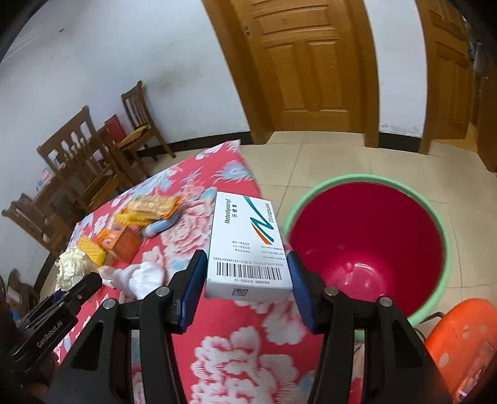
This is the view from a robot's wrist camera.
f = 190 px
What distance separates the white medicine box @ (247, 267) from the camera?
4.0 in
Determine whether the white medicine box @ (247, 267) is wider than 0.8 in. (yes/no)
yes
